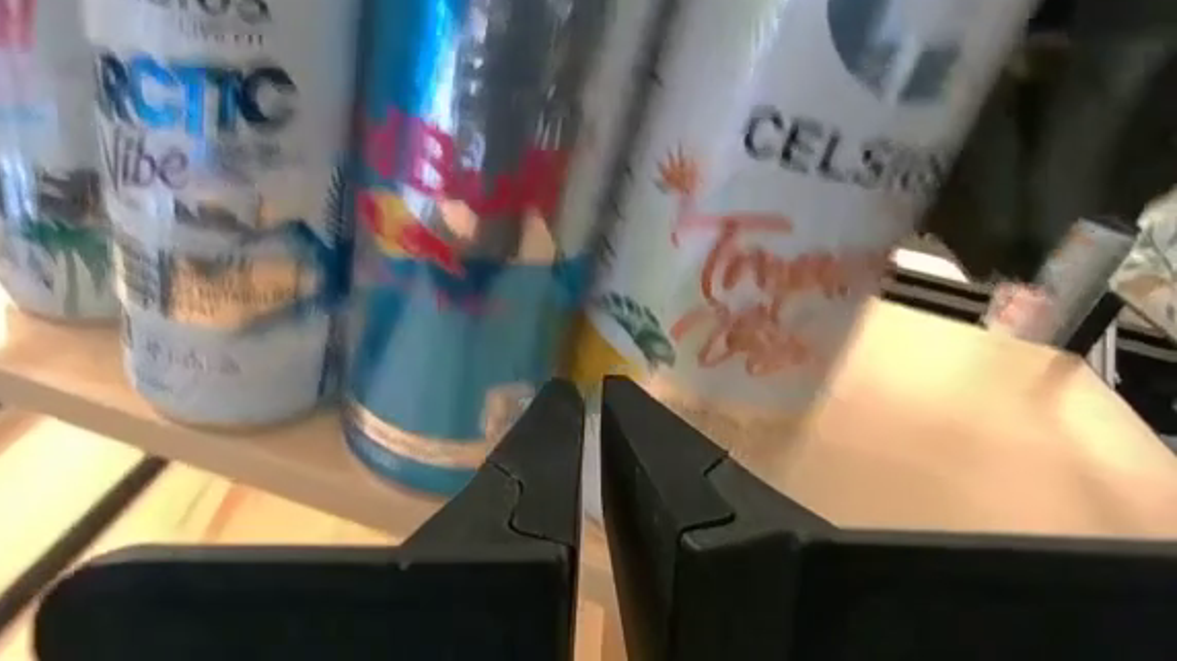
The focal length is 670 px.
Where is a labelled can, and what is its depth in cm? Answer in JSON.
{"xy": [844, 29], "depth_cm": 10.0}
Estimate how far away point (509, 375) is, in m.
0.14
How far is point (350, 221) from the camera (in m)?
0.15
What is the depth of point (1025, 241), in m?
0.12
